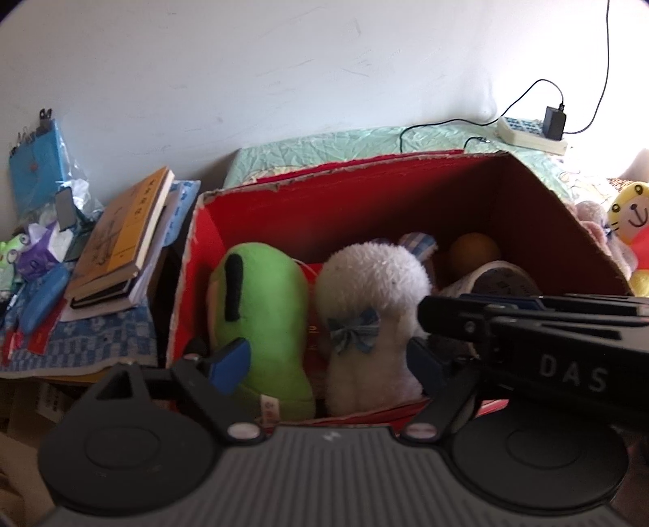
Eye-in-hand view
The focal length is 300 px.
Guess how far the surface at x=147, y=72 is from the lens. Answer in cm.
around 42.1 cm
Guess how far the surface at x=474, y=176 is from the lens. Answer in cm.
around 26.4 cm
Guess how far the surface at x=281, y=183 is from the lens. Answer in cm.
around 24.1 cm
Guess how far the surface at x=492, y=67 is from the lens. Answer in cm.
around 48.8 cm
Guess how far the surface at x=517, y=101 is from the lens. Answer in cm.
around 54.2 cm
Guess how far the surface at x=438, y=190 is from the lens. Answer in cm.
around 27.0 cm
